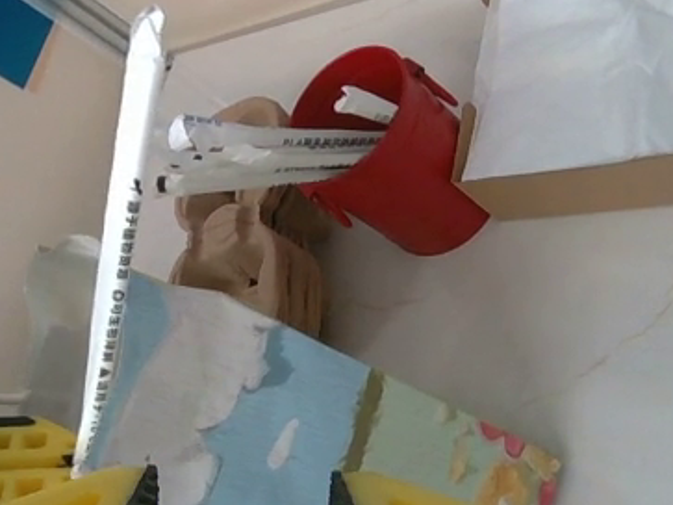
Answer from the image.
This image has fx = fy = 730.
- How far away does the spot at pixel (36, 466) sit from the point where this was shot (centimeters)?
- 24.9 cm
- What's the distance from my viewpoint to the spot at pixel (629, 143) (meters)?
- 0.394 m
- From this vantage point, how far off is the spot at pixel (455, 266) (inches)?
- 19.5 in
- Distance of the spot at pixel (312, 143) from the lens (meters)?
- 0.416 m
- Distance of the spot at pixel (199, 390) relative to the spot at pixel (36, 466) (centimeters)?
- 6.9 cm
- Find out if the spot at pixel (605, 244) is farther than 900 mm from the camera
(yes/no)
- No
